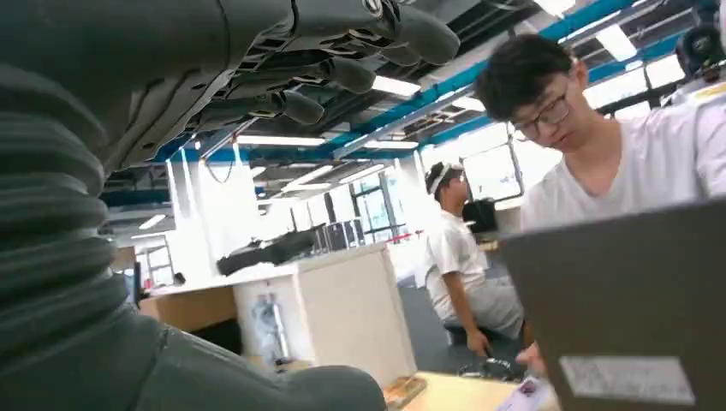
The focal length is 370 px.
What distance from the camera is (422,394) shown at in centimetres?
55.9

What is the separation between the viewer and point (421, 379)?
0.601 m

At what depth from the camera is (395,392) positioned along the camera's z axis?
0.570 metres

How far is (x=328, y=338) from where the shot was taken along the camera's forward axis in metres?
0.545
